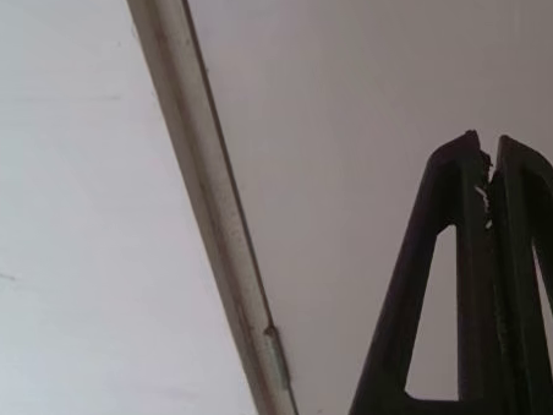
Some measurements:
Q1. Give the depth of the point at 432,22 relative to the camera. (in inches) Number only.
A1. 24.1

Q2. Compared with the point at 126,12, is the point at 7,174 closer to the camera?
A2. No.

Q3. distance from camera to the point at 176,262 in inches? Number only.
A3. 31.3

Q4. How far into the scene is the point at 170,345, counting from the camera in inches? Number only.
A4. 34.7

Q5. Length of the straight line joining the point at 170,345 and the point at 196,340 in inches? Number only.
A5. 1.2

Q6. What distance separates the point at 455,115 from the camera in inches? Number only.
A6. 26.2

